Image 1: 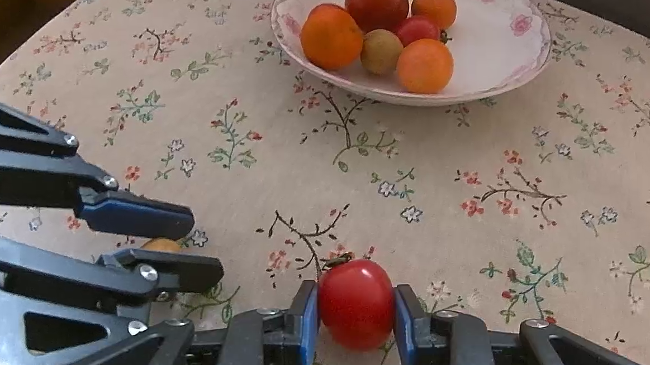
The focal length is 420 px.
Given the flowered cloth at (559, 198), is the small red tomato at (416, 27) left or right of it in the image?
Left

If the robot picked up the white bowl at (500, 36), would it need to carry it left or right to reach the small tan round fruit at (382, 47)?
Left

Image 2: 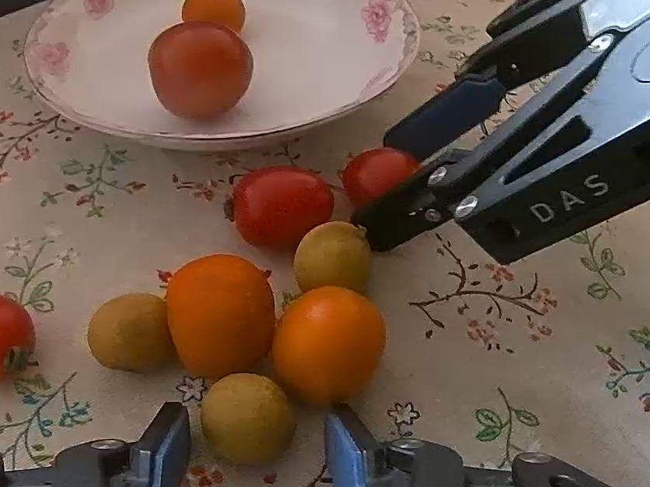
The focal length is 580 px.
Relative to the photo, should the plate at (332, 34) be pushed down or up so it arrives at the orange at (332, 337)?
Down

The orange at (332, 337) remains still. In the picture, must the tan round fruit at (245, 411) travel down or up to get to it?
Up

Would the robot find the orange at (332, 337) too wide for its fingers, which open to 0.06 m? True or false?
False

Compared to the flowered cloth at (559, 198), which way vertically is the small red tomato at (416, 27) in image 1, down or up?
Up

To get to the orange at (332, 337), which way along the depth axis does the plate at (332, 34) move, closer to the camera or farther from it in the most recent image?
Closer

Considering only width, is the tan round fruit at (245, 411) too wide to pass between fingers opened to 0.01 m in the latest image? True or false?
True

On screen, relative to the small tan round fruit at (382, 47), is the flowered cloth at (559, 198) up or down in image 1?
Down

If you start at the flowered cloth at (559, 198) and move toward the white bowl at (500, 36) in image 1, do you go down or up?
Up

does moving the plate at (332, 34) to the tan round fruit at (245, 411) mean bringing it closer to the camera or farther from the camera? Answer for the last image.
Closer

